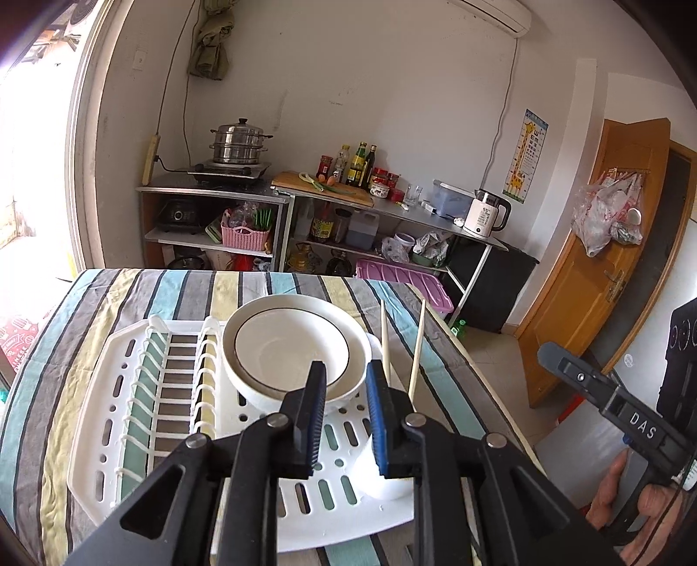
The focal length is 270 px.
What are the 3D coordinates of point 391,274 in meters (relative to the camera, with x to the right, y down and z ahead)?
(0.265, -0.138, 1.495)

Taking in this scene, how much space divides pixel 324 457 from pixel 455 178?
5.434 feet

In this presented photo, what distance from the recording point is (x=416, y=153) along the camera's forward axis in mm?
1343

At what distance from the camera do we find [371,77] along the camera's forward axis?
108.9 cm

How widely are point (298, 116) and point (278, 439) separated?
154.3cm

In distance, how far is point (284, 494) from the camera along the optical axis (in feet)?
0.634

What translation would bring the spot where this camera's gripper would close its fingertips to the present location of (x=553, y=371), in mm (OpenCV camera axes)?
(140, 14, 4)

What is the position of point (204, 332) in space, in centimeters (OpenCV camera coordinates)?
(-17.6, 4.2, 30.6)

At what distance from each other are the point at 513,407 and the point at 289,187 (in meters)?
1.669

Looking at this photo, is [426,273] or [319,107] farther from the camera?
[426,273]

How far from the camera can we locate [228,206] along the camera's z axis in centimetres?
116.3

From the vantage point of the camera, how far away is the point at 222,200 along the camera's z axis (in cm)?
114.1

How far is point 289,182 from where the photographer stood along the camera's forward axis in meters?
1.034

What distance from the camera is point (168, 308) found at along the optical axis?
350mm

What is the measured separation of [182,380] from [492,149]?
1.876 m

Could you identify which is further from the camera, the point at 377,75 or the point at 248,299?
the point at 377,75

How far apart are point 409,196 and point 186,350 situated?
1387 millimetres

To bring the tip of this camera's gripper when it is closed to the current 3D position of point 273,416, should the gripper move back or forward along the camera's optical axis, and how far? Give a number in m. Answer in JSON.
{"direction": "back", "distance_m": 0.052}

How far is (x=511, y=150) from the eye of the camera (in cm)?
131.9

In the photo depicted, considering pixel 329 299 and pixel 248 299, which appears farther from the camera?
pixel 329 299

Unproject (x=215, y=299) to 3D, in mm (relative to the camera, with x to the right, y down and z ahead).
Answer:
(-207, 0, 397)

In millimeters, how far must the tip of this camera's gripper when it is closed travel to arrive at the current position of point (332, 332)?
168

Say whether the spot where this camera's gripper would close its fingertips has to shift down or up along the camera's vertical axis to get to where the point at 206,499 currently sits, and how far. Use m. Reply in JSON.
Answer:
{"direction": "down", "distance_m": 0.018}

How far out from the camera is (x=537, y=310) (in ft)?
5.615

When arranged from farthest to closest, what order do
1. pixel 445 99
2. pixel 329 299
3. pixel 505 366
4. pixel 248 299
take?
pixel 505 366 > pixel 445 99 > pixel 329 299 > pixel 248 299

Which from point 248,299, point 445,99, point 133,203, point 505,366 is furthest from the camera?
point 505,366

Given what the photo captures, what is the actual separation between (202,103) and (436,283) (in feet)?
5.766
